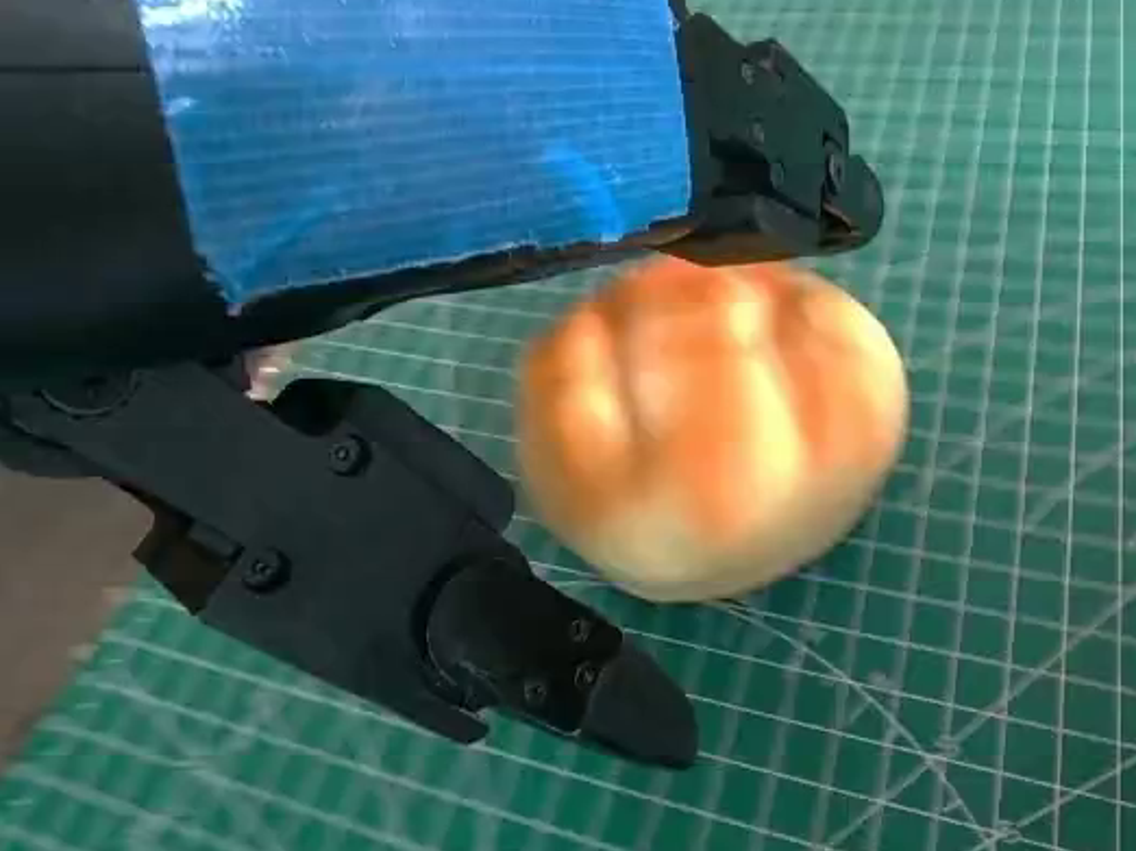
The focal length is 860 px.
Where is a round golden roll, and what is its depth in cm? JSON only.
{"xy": [708, 423], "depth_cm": 14.5}
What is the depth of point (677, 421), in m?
0.146
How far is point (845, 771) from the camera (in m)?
0.154
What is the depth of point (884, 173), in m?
0.250
